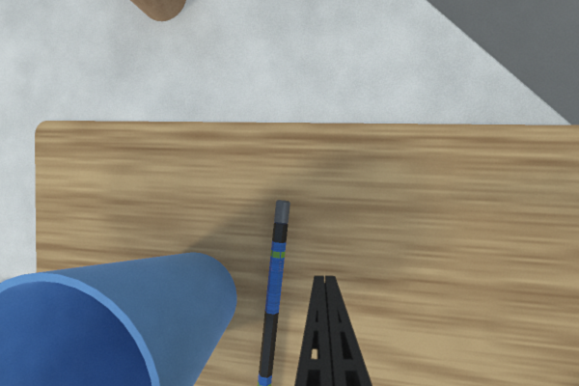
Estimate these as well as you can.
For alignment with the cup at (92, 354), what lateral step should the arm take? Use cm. 12.2 centimetres left
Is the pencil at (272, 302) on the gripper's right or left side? left
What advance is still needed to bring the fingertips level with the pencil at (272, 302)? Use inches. about 1.4 inches
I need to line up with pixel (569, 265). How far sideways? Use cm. 14.4 centimetres right
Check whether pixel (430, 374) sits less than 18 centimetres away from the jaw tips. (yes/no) yes
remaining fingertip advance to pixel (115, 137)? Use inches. about 4.4 inches
